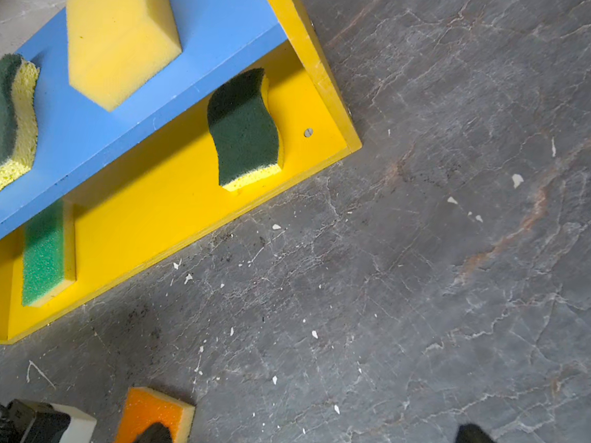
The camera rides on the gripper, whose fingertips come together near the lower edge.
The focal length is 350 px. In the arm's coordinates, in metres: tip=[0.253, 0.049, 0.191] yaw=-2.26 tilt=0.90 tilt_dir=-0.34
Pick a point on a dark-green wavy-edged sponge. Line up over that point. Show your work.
Dark-green wavy-edged sponge: at (239, 120)
Going straight down, the gripper lands at: (411, 402)
Gap right in the picture: about -0.138 m
Gap up in the picture: about 0.244 m
Picture right, in the arm's axes = (cos(yaw), sin(yaw)) = (cos(-2.26), sin(-2.26)) = (-0.636, -0.772)
Picture up, in the arm's axes = (-sin(yaw), cos(yaw)) = (0.772, -0.636)
Move = gap right * picture right + gap up * picture up = -0.138 * (-0.636, -0.772) + 0.244 * (0.772, -0.636) = (0.276, -0.049) m
Goal = tip + move = (0.253, 0.049) + (0.276, -0.049) = (0.529, 0.000) m
Distance to move = sqrt(0.276^2 + (-0.049)^2) = 0.280 m
Lined up before the move (within 0.02 m)? 0.280 >= 0.02, so no
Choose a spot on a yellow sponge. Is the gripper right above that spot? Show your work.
Yellow sponge: at (118, 14)
Going straight down, the gripper lands at: (411, 402)
Gap right in the picture: about -0.136 m
Gap up in the picture: about 0.223 m
Picture right, in the arm's axes = (cos(yaw), sin(yaw)) = (cos(-2.26), sin(-2.26)) = (-0.636, -0.772)
Picture up, in the arm's axes = (-sin(yaw), cos(yaw)) = (0.772, -0.636)
Move = gap right * picture right + gap up * picture up = -0.136 * (-0.636, -0.772) + 0.223 * (0.772, -0.636) = (0.259, -0.037) m
Goal = tip + move = (0.253, 0.049) + (0.259, -0.037) = (0.512, 0.012) m
Distance to move = sqrt(0.259^2 + (-0.037)^2) = 0.262 m
Lined up (within 0.02 m)? 0.262 >= 0.02, so no
